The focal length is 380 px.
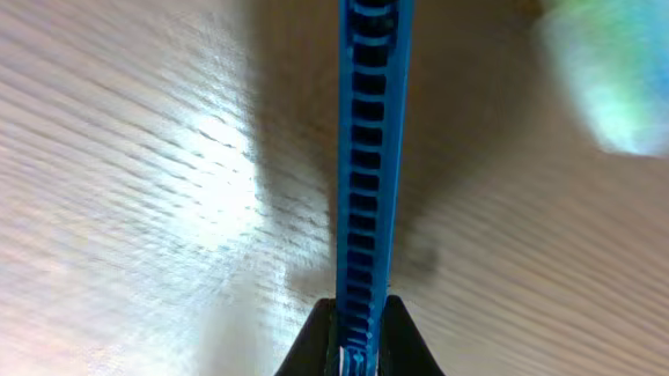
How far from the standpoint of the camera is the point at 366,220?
0.250 ft

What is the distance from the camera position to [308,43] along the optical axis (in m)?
0.081

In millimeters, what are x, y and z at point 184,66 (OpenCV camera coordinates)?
(-33, -27, 84)

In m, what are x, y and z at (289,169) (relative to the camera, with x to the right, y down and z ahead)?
(-0.011, -0.005, 0.095)

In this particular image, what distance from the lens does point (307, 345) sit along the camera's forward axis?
2.71 inches

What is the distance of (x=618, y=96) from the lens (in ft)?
0.248

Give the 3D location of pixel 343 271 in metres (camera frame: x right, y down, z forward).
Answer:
(0.002, 0.018, 0.080)

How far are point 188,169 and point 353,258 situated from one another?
0.048 m

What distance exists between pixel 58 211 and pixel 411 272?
98 mm

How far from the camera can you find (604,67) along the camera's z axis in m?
0.074

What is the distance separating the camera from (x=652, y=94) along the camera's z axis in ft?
0.243

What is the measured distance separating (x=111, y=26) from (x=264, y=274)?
7.2 centimetres

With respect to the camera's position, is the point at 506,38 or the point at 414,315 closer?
the point at 506,38

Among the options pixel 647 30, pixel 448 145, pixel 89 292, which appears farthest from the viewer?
pixel 89 292

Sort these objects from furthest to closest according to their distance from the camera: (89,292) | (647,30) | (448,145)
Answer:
(89,292), (448,145), (647,30)

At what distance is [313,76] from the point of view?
3.33 inches

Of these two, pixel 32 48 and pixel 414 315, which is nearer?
pixel 32 48

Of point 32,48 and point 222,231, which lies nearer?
point 32,48

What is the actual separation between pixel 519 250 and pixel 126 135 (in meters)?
0.109

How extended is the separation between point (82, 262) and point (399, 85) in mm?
103

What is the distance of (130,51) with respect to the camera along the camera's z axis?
8.3 centimetres

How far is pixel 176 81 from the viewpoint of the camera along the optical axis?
86 mm
